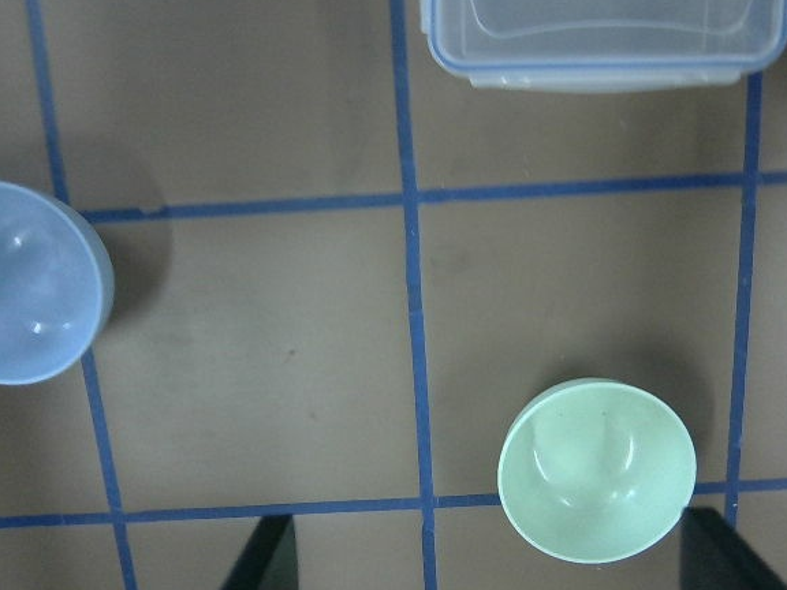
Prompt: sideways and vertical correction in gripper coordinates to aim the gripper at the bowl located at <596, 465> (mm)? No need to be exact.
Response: right by 107 mm and down by 103 mm

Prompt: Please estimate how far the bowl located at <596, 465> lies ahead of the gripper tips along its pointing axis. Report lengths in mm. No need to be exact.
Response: ~309 mm

